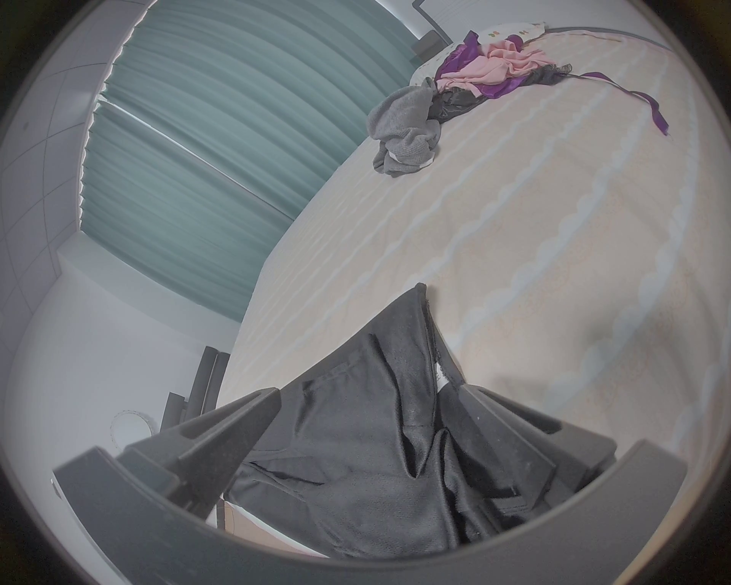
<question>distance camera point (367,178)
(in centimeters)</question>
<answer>about 49.6 cm</answer>
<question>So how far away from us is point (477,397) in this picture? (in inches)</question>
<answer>about 2.9 in</answer>
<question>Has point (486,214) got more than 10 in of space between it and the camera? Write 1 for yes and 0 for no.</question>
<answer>0</answer>
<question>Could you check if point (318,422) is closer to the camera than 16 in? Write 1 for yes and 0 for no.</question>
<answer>1</answer>
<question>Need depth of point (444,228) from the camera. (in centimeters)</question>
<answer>about 20.3 cm</answer>
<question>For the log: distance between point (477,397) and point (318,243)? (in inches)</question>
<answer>about 20.5 in</answer>
